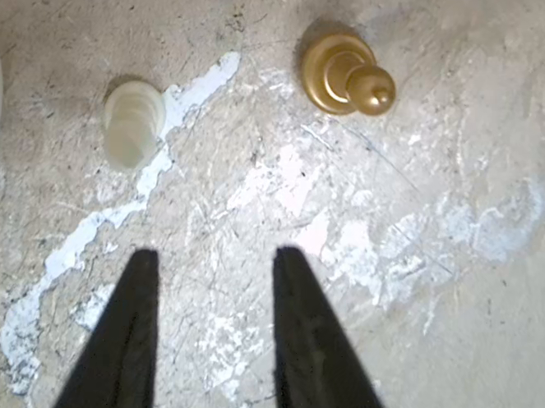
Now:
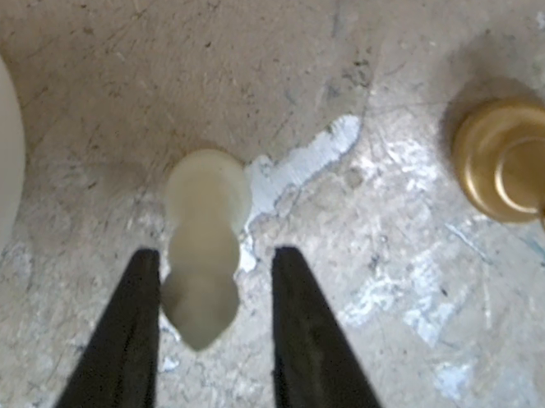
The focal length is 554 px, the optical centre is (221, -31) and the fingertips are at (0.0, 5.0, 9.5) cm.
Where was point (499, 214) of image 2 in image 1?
[335, 115]
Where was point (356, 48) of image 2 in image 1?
[234, 5]
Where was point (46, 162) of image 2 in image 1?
[15, 101]
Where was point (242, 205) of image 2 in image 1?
[160, 122]
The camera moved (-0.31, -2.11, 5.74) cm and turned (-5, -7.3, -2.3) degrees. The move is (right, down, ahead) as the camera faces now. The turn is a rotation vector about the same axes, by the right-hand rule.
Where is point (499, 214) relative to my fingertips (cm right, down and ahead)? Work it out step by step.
Same point in image 1: (335, 115)
Lens distortion: small
Without the rotation = (335, 115) rotated by (5, 7.3, 2.3) degrees = (403, 74)
Disparity in y = 74 - 214 = -140 px
Pixels from centre = 74 - (-31) = 105 px
Depth = (focal length × move down - pixels from centre × move ahead) / disparity = (554 × (-2.11) - 105 × 5.74) / (-140) = (-1168.94 - 602.7) / (-140) = -1771.64 / (-140) = 12.7 cm
Right of the camera ≈ 6.3 cm
Down from the camera ≈ 5.3 cm
From the fingertips = (right, down, depth) - fingertips = (6.3, 5.3, 12.7) - (0.0, 5.0, 9.5) = (6.3, 0.3, 3.2) cm
Between the fingers? no
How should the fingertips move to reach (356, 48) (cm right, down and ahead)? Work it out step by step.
Same point in image 1: (234, 5)
Lens distortion: small
Without the rotation = (234, 5) rotated by (5, 7.3, 2.3) degrees = (305, -41)
Disparity in y = -41 - 48 = -89 px
Pixels from centre = -41 - (-31) = -10 px
Depth = (focal length × move down - pixels from centre × move ahead) / disparity = (554 × (-2.11) - (-10) × 5.74) / (-89) = (-1168.94 - (-57.4)) / (-89) = -1111.54 / (-89) = 12.5 cm
Right of the camera = (x - centre x) × depth / focal length = (356 - 221) × 12.5 / 554 = 3.0 cm
Down from the camera = (y - centre y) × depth / focal length = (48 - (-31)) × 12.5 / 554 = 1.8 cm
From the fingertips = (right, down, depth) - fingertips = (3.0, 1.8, 12.5) - (0.0, 5.0, 9.5) = (3.0, -3.2, 3.0) cm
Between the fingers? no
